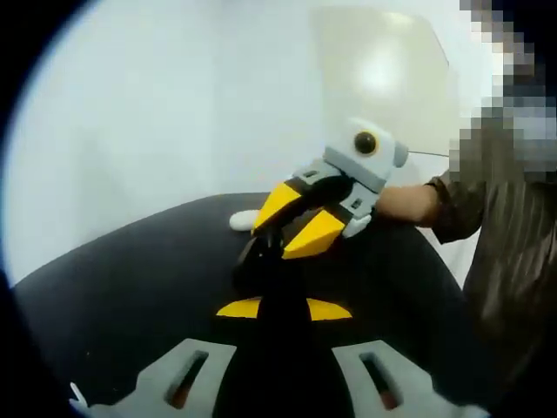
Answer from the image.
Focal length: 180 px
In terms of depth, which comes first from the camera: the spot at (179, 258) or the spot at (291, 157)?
The spot at (179, 258).
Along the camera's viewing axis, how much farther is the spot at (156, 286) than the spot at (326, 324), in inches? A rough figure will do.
3 in, approximately.
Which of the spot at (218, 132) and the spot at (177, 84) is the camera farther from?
My answer is the spot at (218, 132).
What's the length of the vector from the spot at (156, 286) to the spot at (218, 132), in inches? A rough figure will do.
Around 29 in, point to point.
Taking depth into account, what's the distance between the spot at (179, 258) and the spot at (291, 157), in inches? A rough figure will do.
Looks like 21 in.
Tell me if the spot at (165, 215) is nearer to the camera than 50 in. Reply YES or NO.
YES
